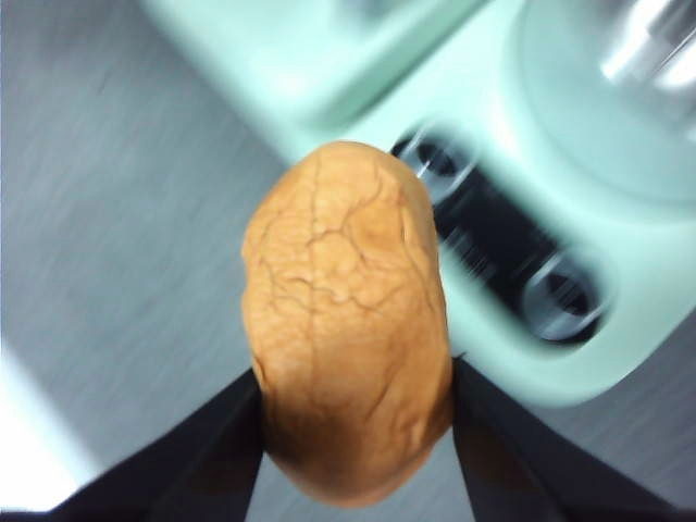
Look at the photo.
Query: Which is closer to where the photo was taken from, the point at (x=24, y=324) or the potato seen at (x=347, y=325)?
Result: The potato seen at (x=347, y=325)
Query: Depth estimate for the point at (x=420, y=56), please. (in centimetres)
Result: ~25.9 cm
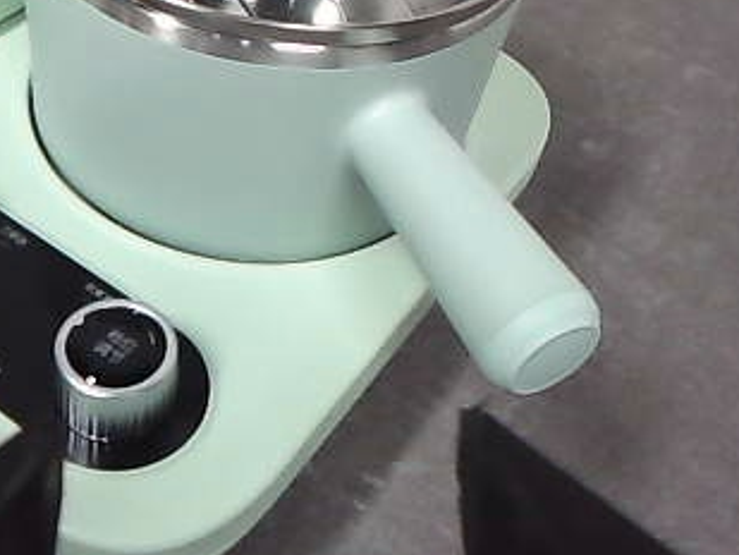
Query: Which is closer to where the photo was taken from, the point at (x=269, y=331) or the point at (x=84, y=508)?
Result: The point at (x=84, y=508)
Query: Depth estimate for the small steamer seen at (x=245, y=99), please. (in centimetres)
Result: ~28.3 cm
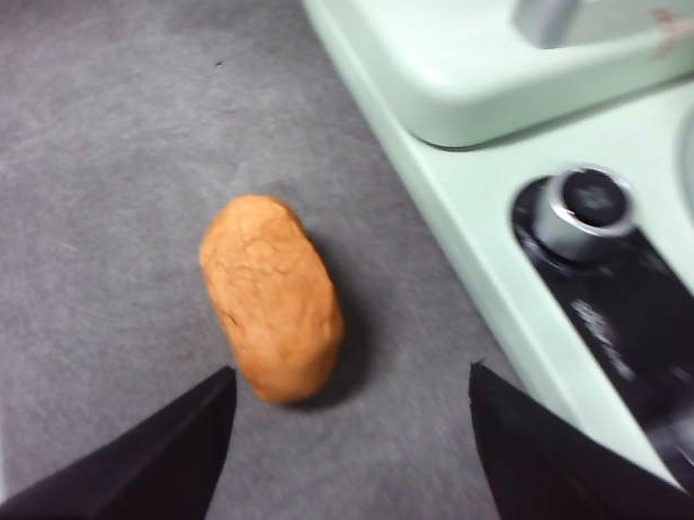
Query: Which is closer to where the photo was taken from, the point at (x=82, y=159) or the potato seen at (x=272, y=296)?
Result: The potato seen at (x=272, y=296)
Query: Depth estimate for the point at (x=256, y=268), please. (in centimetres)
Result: ~20.4 cm
